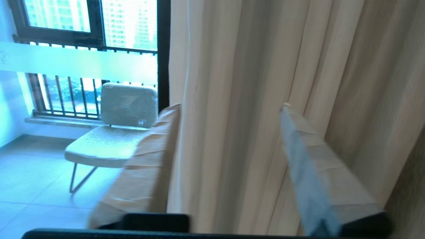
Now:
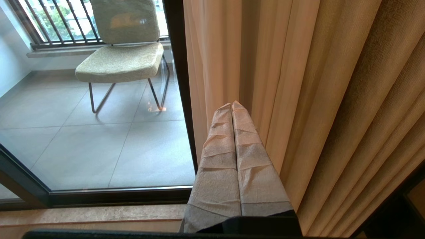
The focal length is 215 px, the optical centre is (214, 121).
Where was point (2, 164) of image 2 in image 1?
out of view
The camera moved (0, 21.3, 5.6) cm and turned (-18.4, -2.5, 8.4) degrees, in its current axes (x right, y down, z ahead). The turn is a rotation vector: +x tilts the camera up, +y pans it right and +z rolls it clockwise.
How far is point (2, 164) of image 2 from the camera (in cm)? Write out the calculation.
Match in image 1: out of view, so can't triangulate
Estimated depth ≈ 96.1 cm
